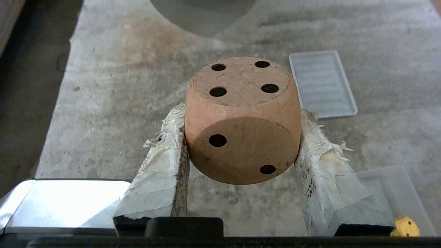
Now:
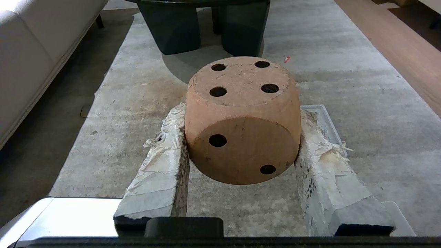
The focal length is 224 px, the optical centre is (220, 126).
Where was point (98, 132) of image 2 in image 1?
[81, 88]
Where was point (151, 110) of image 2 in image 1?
[138, 60]
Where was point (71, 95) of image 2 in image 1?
[43, 43]
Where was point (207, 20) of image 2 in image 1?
out of view
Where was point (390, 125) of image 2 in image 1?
[411, 74]
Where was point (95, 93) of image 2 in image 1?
[70, 40]
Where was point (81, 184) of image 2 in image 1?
[72, 148]
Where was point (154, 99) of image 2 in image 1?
[140, 46]
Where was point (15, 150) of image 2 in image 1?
out of view
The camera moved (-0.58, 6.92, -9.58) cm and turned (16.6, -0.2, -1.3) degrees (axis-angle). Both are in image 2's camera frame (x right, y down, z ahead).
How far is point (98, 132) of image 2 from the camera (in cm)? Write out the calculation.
Same point in image 1: (81, 88)
Lens distortion: small
Without the rotation = (81, 88) rotated by (-16.6, 0.2, 1.3) degrees = (83, 150)
Disparity in y = 150 − 132 = 18 px
Pixels from centre = 150 − 126 = 24 px
Depth = (focal length × move down − pixels from centre × move ahead) ÷ disparity = (224 × 6.92 − 24 × (-9.58)) ÷ 18 = (1550.08 − (-229.92)) ÷ 18 = 1780 ÷ 18 = 98.9 cm
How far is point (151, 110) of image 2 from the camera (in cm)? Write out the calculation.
Same point in image 1: (138, 60)
Lens distortion: small
Without the rotation = (138, 60) rotated by (-16.6, 0.2, 1.3) degrees = (143, 125)
Disparity in y = 125 − 110 = 15 px
Pixels from centre = 125 − 126 = -1 px
Depth = (focal length × move down − pixels from centre × move ahead) ÷ disparity = (224 × 6.92 − (-1) × (-9.58)) ÷ 15 = (1550.08 − 9.58) ÷ 15 = 1540.5 ÷ 15 = 102.7 cm
